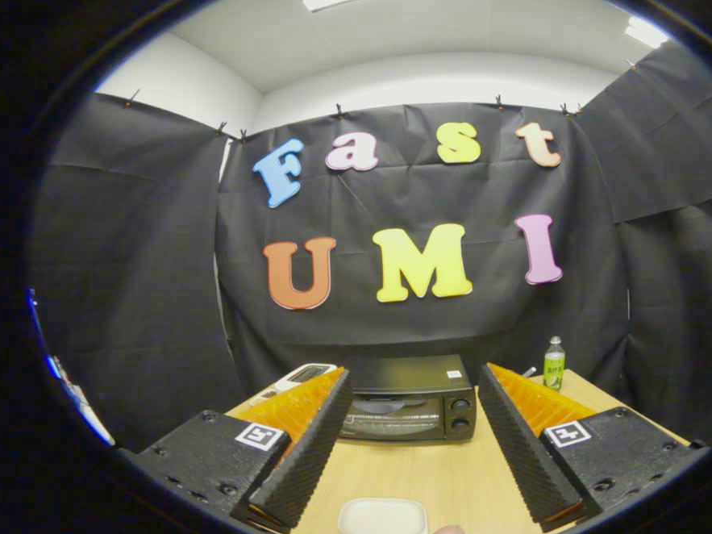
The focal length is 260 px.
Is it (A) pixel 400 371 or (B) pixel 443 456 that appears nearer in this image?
(B) pixel 443 456

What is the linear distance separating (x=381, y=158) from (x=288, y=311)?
2.796 feet

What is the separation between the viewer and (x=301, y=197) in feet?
3.83

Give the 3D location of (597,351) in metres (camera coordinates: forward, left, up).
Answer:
(0.666, -0.931, -0.394)

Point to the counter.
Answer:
(417, 473)

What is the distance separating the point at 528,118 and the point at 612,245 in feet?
2.81

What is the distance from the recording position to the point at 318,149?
1202 mm

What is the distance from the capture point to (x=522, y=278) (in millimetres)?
830

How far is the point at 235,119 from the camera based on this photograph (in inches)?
54.69

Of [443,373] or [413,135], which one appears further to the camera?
[413,135]

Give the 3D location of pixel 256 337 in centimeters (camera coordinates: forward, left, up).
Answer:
(106.7, 44.8, -34.1)

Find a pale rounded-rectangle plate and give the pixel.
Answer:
(383, 519)

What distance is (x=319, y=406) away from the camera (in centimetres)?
10.4

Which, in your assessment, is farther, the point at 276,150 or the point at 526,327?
the point at 276,150

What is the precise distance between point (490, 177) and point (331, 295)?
34.08 inches

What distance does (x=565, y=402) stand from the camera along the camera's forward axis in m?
0.07

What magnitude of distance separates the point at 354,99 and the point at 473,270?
1.34 m

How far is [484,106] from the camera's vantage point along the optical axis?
1.02 m

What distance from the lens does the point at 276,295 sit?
3.508 ft
